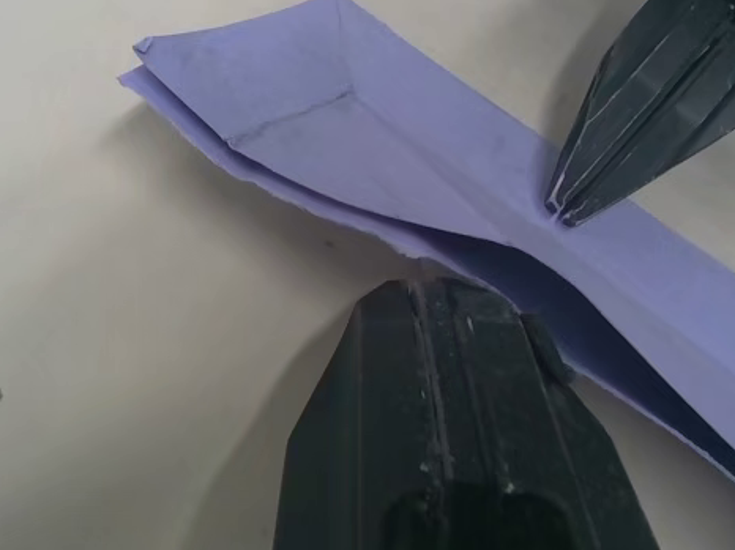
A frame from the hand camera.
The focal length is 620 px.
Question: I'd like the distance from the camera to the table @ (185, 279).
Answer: Approx. 0.097 metres

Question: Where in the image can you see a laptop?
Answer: Can't see any laptop

